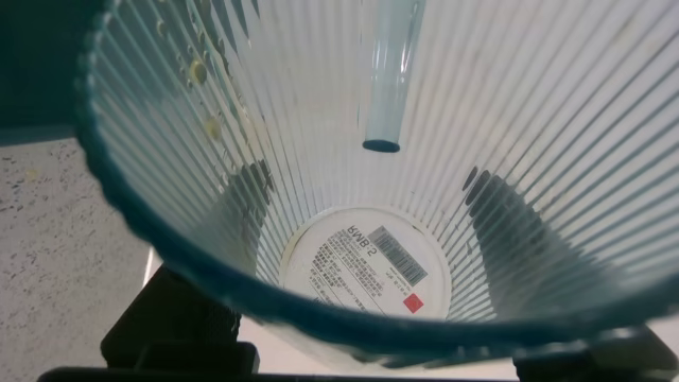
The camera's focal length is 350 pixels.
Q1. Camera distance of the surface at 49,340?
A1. approx. 29.0 centimetres

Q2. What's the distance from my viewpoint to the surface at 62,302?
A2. approx. 28.2 centimetres

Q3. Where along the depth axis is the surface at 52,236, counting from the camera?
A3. approx. 23.6 centimetres

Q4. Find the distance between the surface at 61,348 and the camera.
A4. approx. 31.4 centimetres

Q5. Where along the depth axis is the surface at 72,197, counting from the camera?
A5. approx. 23.7 centimetres

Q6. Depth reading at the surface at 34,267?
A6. approx. 23.4 centimetres

